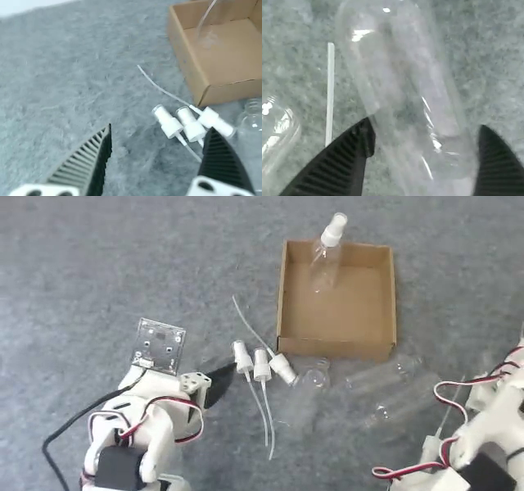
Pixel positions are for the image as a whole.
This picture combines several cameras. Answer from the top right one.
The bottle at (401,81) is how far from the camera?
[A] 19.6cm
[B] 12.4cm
B

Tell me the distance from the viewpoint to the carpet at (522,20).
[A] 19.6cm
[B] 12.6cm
B

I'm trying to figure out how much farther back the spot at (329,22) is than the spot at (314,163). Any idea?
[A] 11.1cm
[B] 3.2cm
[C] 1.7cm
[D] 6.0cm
B

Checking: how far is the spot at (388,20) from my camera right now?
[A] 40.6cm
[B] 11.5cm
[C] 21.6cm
B

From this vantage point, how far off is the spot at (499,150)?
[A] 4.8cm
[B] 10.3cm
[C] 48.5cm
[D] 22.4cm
B

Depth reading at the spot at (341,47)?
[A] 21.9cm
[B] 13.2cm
B

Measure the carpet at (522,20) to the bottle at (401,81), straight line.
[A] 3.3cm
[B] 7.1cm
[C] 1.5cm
B

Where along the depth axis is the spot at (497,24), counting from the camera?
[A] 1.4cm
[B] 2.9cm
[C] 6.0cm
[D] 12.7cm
D

